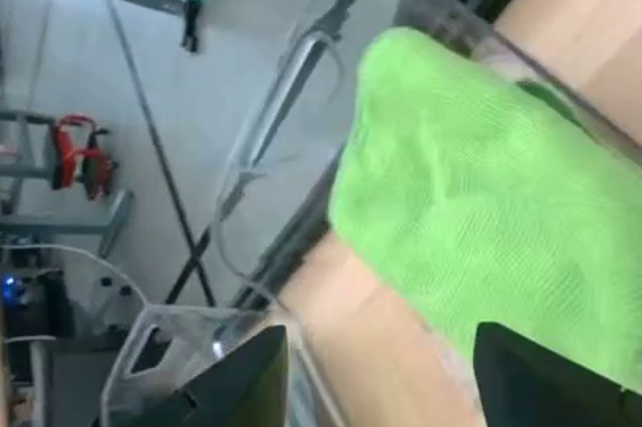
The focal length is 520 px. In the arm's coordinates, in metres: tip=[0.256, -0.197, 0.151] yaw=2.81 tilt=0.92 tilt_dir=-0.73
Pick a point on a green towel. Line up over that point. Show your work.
Green towel: at (524, 235)
Going straight down, the gripper lands at: (565, 309)
Gap right in the image ≈ -0.013 m
Gap up in the image ≈ 0.023 m
Image right, in the arm's axes = (cos(yaw), sin(yaw)) = (cos(2.81), sin(2.81)) = (-0.946, 0.326)
Image up, in the arm's axes = (-sin(yaw), cos(yaw)) = (-0.326, -0.946)
Move = gap right × image right + gap up × image up = -0.013 × (-0.946, 0.326) + 0.023 × (-0.326, -0.946) = (0.005, -0.026) m
Target = tip + move = (0.256, -0.197) + (0.005, -0.026) = (0.261, -0.223) m
Distance to move = √(0.005² + (-0.026)²) = 0.026 m
Lined up before moving (within 0.02 m)? 0.026 ≥ 0.02, so no
